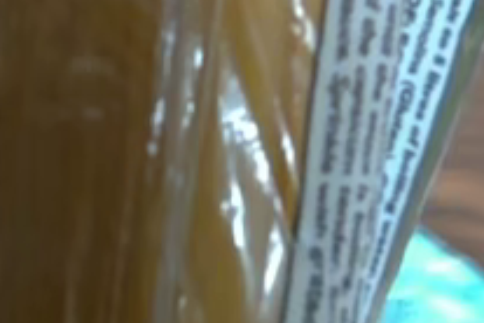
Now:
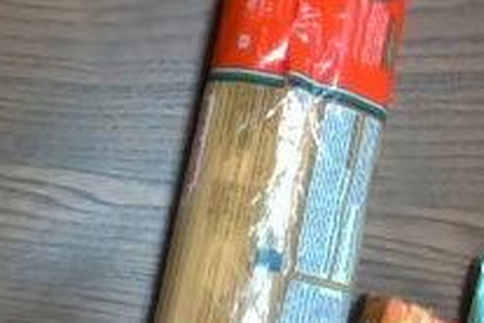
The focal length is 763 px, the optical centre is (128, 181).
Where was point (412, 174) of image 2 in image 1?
hidden
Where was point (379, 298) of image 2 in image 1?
hidden
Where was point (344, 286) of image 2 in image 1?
hidden
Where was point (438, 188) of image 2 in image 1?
hidden
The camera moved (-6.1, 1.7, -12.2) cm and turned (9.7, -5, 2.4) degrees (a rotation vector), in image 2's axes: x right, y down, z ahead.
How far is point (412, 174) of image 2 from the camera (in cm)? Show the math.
In image 1: hidden, so can't triangulate
Estimated depth ≈ 37.2 cm
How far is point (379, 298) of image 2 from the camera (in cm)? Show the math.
In image 1: hidden, so can't triangulate
Estimated depth ≈ 35.0 cm
